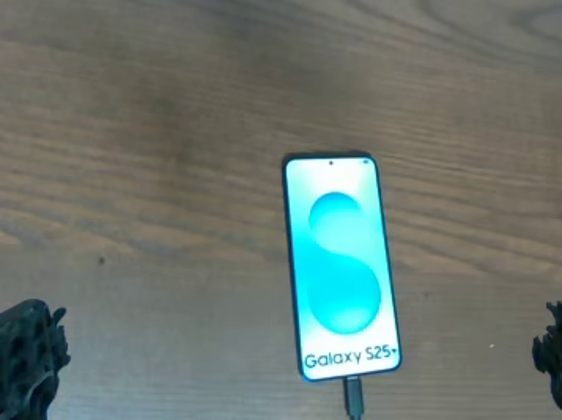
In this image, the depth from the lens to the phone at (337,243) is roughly 37.4 centimeters.
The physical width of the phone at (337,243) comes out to 7.5 centimeters.
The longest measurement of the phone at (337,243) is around 15.8 centimeters.
